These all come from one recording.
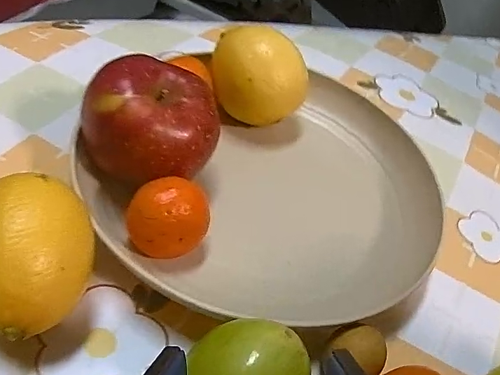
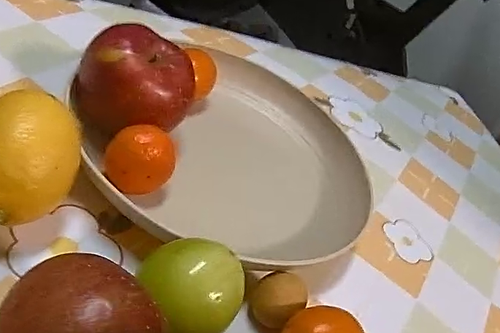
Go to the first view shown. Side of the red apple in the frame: left.
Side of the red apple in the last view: left.
